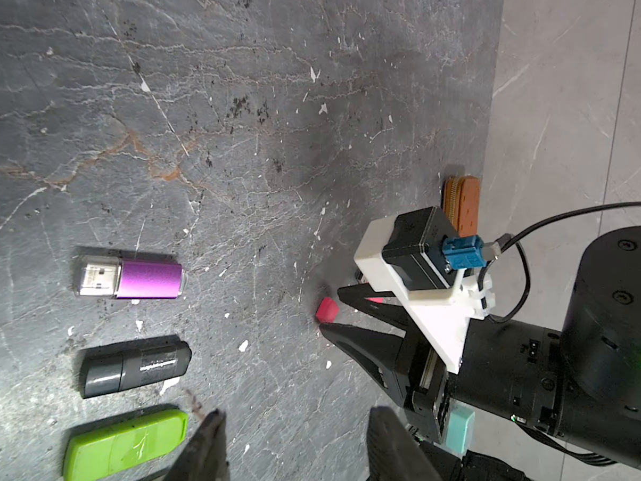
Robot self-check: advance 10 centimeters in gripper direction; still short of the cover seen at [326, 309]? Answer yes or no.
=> Yes.
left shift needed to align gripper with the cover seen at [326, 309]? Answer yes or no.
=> No.
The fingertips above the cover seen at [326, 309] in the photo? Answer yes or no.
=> No.
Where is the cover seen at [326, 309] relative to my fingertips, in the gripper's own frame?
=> 2.2 centimeters to the right, 9.8 centimeters down, 17.3 centimeters forward.
